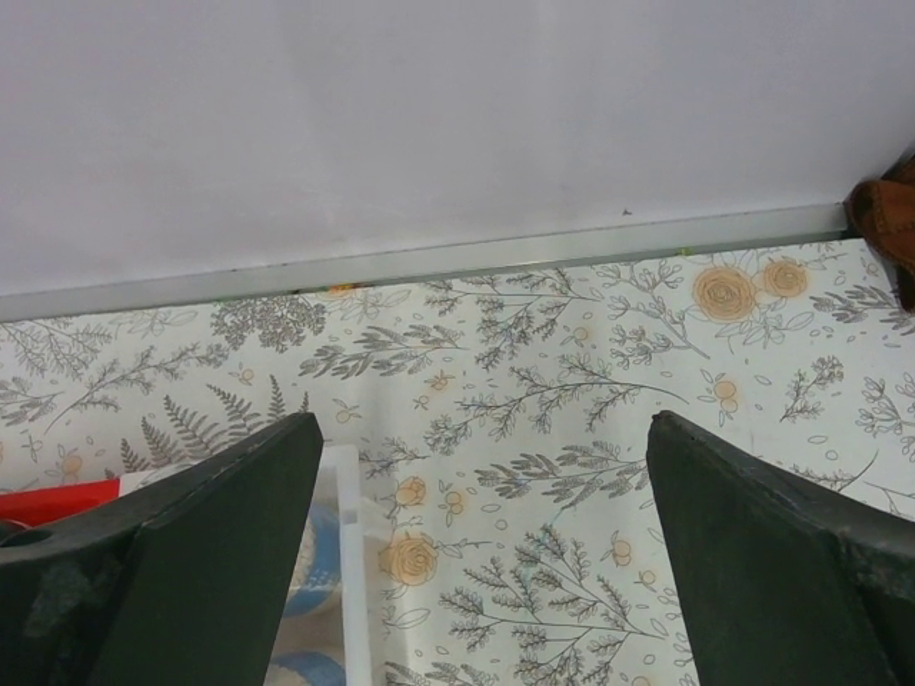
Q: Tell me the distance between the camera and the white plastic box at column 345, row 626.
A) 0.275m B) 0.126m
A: A) 0.275m
